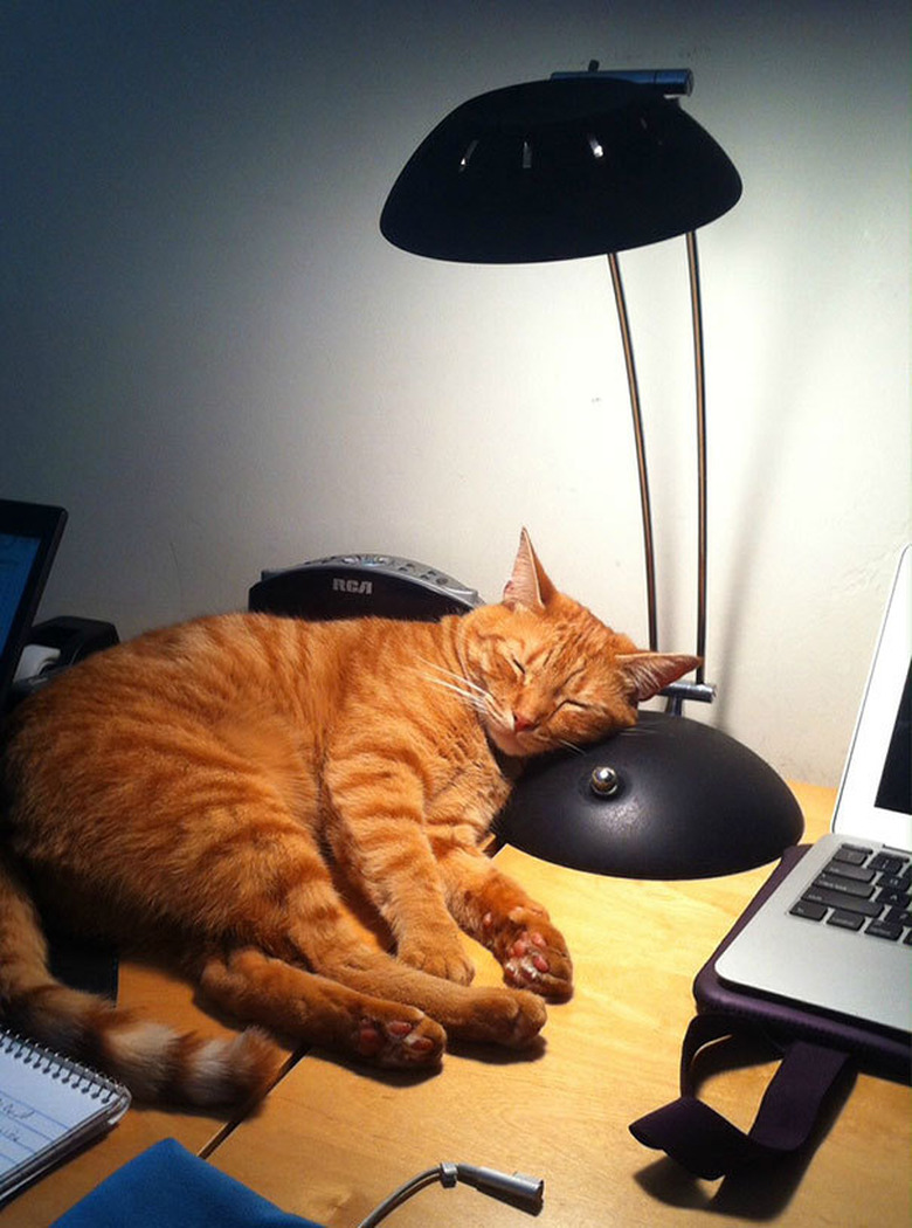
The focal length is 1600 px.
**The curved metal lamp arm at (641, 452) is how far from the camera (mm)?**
968 mm

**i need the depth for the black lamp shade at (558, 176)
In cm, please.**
83.1 cm

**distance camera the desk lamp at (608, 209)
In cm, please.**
83.7 cm

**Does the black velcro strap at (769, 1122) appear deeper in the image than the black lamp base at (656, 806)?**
No

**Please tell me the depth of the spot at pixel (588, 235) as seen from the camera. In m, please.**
0.846 m

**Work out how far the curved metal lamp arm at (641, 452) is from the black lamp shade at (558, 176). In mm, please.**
198 mm

